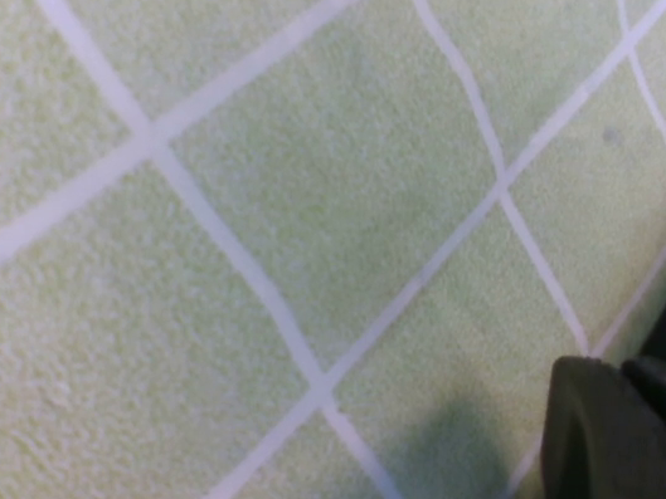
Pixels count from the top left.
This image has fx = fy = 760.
**Which one's nearer, pixel <329, 412> or pixel <599, 108>? Answer in a sentence.**
Of pixel <329, 412> and pixel <599, 108>, the shallower in depth is pixel <329, 412>.

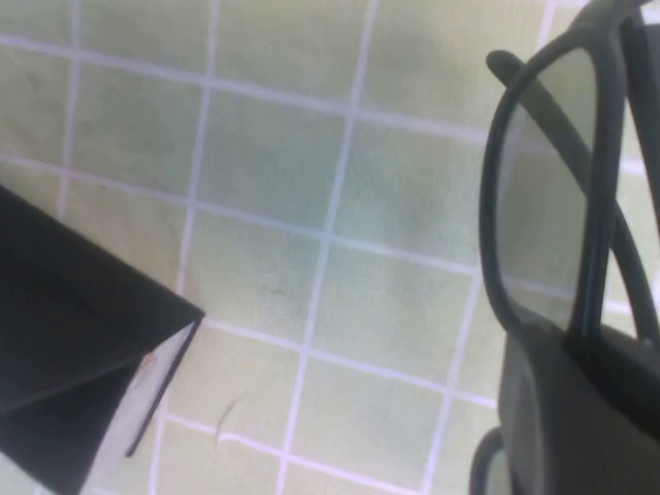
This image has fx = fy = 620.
**Which one's nearer, pixel <188, 342> or pixel <94, 359>? Answer in a sentence.**
Of pixel <188, 342> and pixel <94, 359>, the shallower in depth is pixel <94, 359>.

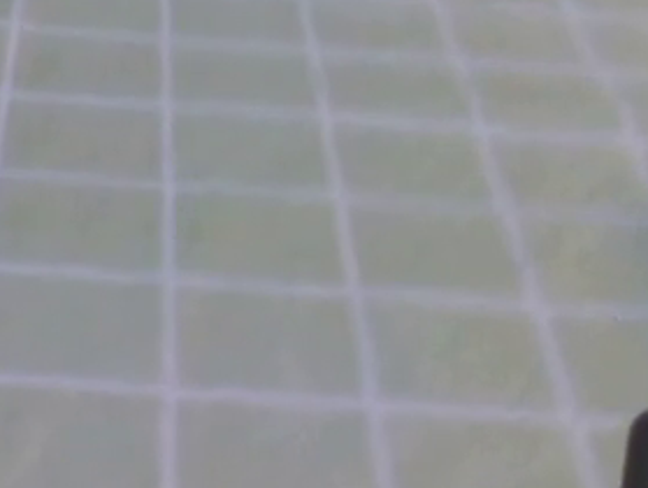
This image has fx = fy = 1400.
**Which one's nearer, pixel <240, 91> or pixel <535, 342>? Answer in a sentence.**
Of pixel <240, 91> and pixel <535, 342>, the shallower in depth is pixel <535, 342>.

